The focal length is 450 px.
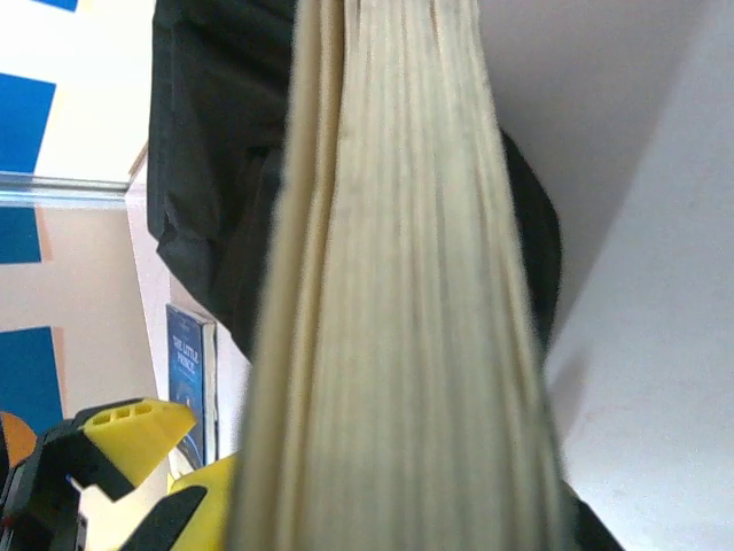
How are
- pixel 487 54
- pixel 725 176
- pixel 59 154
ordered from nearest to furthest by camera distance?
pixel 725 176
pixel 487 54
pixel 59 154

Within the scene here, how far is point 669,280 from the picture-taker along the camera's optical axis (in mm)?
207

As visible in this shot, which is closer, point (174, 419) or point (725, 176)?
point (725, 176)

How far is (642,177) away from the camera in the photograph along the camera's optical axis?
21.2cm

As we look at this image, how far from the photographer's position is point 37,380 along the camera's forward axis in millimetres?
685

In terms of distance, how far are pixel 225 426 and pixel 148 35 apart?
0.48 meters

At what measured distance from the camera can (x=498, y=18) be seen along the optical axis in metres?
0.26

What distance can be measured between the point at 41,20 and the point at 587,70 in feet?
1.77

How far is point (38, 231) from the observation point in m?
0.74

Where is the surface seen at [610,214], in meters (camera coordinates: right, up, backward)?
(0.124, 0.030, -0.224)

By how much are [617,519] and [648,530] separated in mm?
14

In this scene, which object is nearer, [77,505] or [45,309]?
[77,505]

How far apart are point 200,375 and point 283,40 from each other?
1.403ft

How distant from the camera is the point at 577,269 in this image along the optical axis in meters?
0.24

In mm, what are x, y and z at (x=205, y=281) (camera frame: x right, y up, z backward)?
(-141, -7, -402)

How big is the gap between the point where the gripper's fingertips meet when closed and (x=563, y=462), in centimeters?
20.4

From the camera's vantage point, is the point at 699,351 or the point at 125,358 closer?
the point at 699,351

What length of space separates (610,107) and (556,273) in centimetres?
8.7

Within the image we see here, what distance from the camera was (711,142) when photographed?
7.59 inches

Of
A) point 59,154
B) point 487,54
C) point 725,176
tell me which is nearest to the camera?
point 725,176

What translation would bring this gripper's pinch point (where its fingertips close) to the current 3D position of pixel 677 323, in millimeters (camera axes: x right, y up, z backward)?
(144, 11, -112)

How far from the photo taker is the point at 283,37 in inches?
11.61

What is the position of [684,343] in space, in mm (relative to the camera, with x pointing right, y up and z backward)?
(148, -32, -205)

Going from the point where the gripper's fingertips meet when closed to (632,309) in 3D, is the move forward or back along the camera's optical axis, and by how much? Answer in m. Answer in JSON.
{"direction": "forward", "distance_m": 0.126}

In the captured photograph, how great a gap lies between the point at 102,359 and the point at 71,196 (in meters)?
0.29

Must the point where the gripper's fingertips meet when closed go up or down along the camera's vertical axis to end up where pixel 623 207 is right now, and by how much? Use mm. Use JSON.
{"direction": "up", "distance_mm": 67}

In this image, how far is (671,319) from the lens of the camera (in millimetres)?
208
